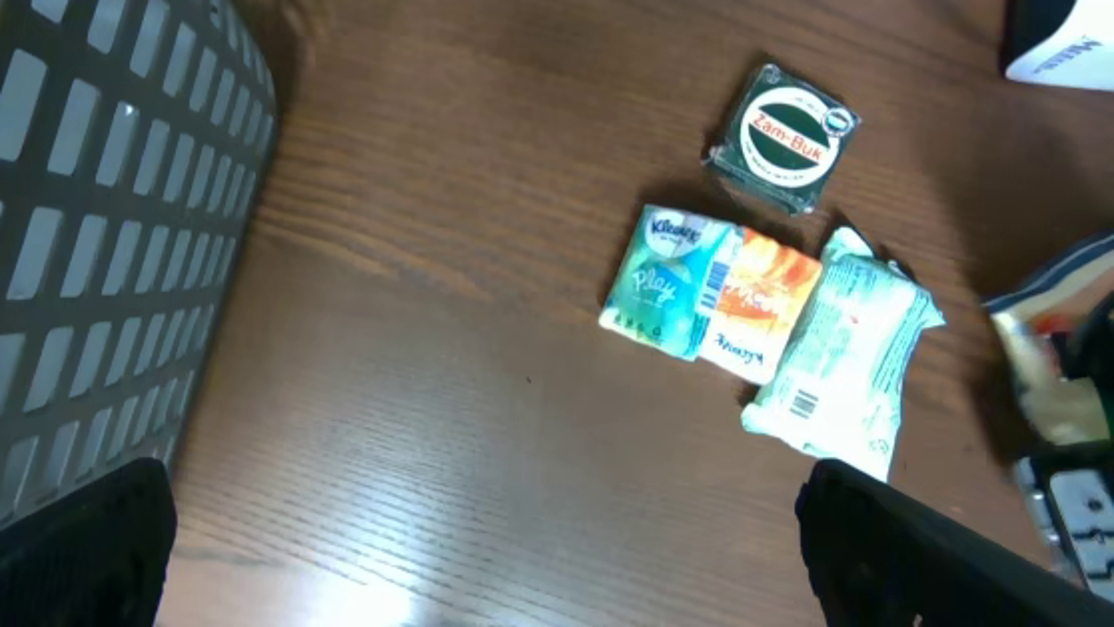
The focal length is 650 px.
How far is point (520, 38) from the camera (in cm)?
38.8
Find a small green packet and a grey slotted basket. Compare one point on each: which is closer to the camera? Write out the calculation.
Small green packet: at (791, 126), depth ≈ 35.8 cm
Grey slotted basket: at (32, 326), depth ≈ 19.2 cm
Comparison: 19.2 < 35.8
Closer: grey slotted basket
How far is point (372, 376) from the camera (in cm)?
38.2
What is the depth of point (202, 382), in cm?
38.4
